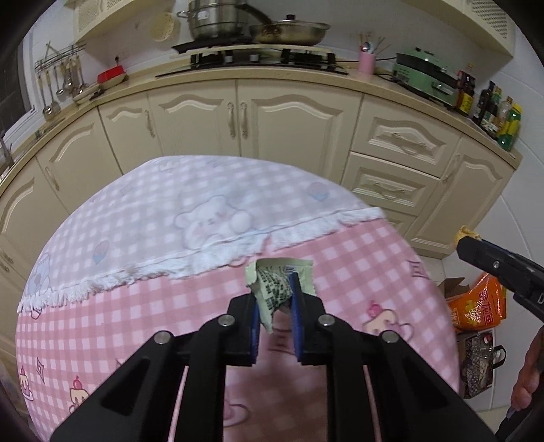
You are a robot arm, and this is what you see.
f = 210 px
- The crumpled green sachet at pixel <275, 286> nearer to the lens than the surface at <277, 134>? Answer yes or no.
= yes
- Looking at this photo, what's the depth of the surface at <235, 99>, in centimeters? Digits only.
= 61.3
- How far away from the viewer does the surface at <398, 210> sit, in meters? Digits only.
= 0.813
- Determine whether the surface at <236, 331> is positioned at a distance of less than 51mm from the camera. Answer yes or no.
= no
